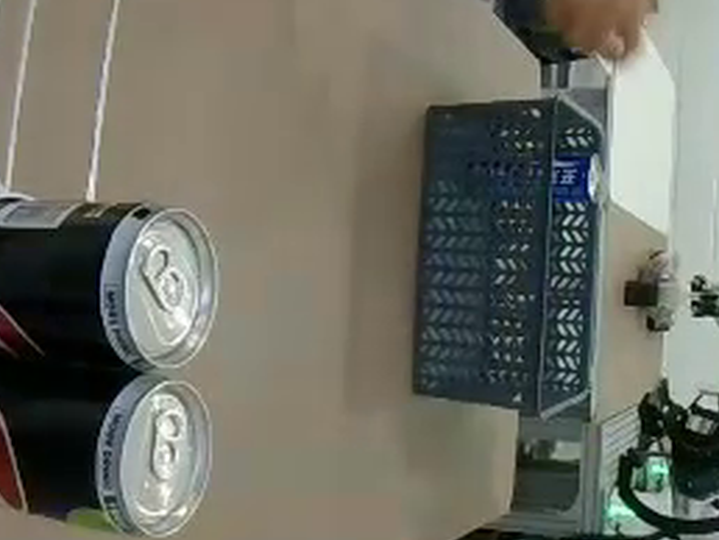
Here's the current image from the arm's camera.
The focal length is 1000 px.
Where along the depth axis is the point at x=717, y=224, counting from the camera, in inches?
165.7 in.
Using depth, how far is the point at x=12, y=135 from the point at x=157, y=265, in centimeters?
17.6 cm.
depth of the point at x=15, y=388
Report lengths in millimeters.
346 mm.
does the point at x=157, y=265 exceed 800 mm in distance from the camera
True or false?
False.
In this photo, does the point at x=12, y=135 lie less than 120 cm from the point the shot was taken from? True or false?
True.
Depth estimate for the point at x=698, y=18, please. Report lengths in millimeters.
4371 mm.
